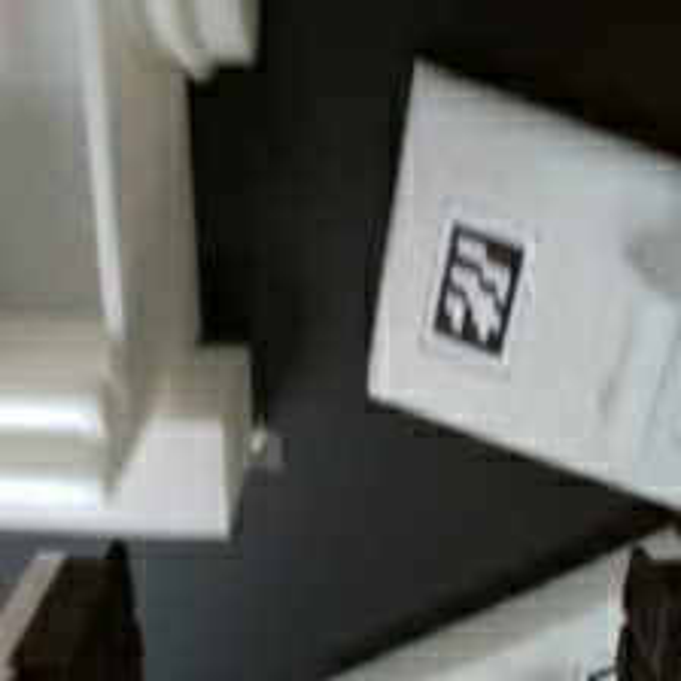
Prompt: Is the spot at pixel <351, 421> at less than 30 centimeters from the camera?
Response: Yes

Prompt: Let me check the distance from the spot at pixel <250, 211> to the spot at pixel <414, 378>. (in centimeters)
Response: Approximately 5.6 centimeters

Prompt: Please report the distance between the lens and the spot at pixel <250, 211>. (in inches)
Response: Approximately 5.6 inches

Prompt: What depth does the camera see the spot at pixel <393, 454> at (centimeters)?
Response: Approximately 15.9 centimeters

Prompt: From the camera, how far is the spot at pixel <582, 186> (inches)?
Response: Approximately 4.9 inches

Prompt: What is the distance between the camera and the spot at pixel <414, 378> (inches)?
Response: Approximately 5.4 inches

